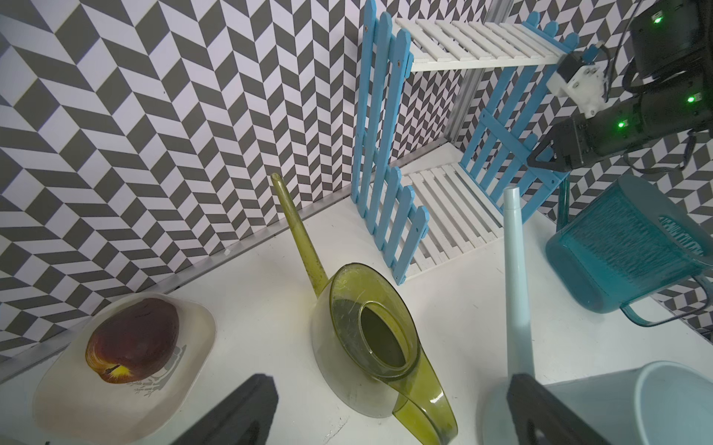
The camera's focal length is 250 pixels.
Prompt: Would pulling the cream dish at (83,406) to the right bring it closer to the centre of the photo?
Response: yes

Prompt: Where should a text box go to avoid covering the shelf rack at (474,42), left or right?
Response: left

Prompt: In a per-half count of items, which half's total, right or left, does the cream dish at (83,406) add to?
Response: left

